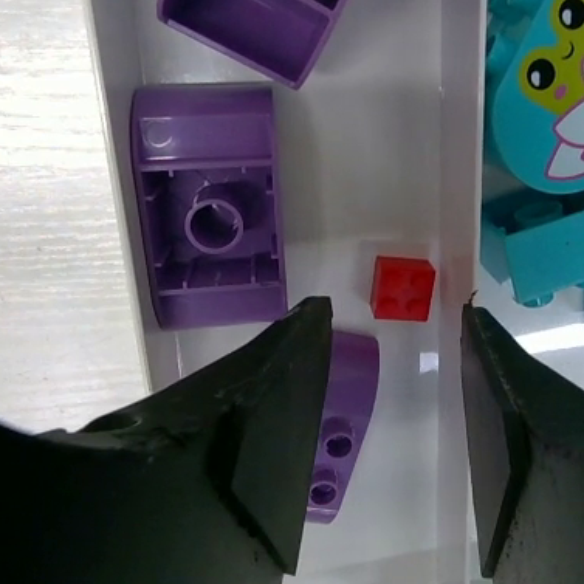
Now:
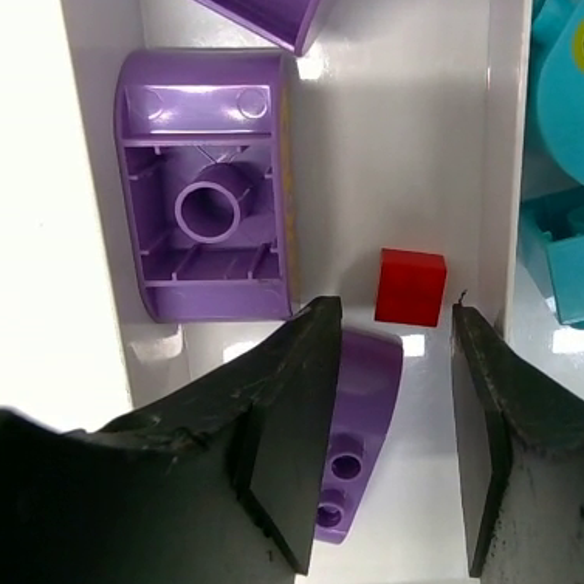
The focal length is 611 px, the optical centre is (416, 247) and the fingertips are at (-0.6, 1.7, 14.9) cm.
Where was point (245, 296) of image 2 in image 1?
[248, 299]
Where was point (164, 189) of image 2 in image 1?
[169, 209]
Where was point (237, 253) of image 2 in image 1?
[233, 263]
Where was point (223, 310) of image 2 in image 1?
[228, 314]
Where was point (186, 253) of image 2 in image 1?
[187, 266]
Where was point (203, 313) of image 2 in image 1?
[209, 317]
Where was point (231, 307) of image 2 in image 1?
[235, 310]
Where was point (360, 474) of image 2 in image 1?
[350, 452]
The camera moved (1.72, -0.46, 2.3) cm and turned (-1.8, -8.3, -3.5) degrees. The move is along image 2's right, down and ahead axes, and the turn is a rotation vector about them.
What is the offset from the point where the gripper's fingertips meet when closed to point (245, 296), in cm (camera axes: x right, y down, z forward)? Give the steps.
Same point in image 1: (248, 299)
Lens distortion: small
With the camera's turn undone = (248, 299) rotated by (1.8, 8.3, 3.5) degrees = (338, 271)
Parallax in x = 338 - 245 = 93 px
Pixels from centre = 338 - 416 = -78 px
Depth = (focal length · move right - pixels from centre · move ahead) / parallax = (611 · 1.72 - (-78) · 2.3) / 93 = (1050.92 - (-179.4)) / 93 = 1230.32 / 93 = 13.2 cm
Right of the camera = (x - centre x) · depth / focal length = (245 - 416) · 13.2 / 611 = -3.7 cm
Down from the camera = (y - centre y) · depth / focal length = (296 - 247) · 13.2 / 611 = 1.1 cm
Offset = (right, down, depth) - fingertips = (-3.7, 1.1, 13.2) - (-0.6, 1.7, 14.9) = (-3.1, -0.6, -1.7) cm
If I closed now, would that point be between the fingertips? maybe
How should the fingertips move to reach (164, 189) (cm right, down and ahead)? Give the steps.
Same point in image 1: (169, 209)
Lens distortion: small
With the camera's turn undone = (169, 209) rotated by (1.8, 8.3, 3.5) degrees = (270, 180)
Parallax in x = 270 - 164 = 106 px
Pixels from centre = 270 - 416 = -146 px
Depth = (focal length · move right - pixels from centre · move ahead) / parallax = (611 · 1.72 - (-146) · 2.3) / 106 = (1050.92 - (-335.8)) / 106 = 1386.72 / 106 = 13.1 cm
Right of the camera = (x - centre x) · depth / focal length = (164 - 416) · 13.1 / 611 = -5.4 cm
Down from the camera = (y - centre y) · depth / focal length = (189 - 247) · 13.1 / 611 = -1.2 cm
Offset = (right, down, depth) - fingertips = (-5.4, -1.2, 13.1) - (-0.6, 1.7, 14.9) = (-4.8, -2.9, -1.8) cm
If I closed now, would that point be between the fingertips? no
